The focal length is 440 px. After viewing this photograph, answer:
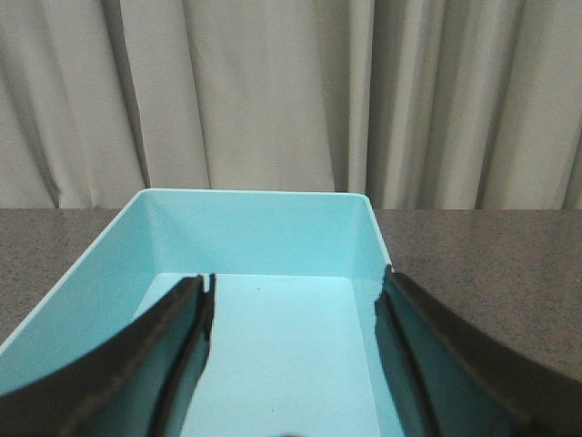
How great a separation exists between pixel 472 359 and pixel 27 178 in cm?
70.5

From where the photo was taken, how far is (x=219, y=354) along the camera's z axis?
15.43 inches

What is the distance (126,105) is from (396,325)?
1.930ft

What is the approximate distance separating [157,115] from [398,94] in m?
0.33

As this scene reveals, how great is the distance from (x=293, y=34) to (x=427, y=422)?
1.817 feet

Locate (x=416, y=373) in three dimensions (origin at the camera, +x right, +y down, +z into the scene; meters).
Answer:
(0.026, 0.036, 0.092)

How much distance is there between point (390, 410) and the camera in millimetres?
314

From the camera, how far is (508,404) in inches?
2.45

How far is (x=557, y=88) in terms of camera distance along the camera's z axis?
0.62 meters

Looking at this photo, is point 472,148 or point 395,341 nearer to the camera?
point 395,341

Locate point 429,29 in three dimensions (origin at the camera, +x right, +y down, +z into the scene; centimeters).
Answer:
(18.7, -22.9, 61.0)

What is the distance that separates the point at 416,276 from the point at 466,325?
449mm

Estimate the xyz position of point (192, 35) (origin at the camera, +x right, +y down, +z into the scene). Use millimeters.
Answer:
(-130, -212, 587)

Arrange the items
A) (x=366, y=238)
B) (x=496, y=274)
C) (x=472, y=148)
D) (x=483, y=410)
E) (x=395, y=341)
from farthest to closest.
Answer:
(x=472, y=148)
(x=496, y=274)
(x=366, y=238)
(x=395, y=341)
(x=483, y=410)

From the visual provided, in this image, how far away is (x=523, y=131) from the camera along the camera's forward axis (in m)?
0.65

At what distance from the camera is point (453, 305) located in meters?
0.47

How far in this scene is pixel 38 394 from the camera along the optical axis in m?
0.07

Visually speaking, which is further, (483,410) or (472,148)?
(472,148)

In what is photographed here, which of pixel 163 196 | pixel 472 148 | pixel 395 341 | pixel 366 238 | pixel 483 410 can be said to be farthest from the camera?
pixel 472 148

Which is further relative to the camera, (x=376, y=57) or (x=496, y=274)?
(x=376, y=57)

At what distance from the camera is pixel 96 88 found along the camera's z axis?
58.4cm

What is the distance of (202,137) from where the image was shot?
0.63 metres
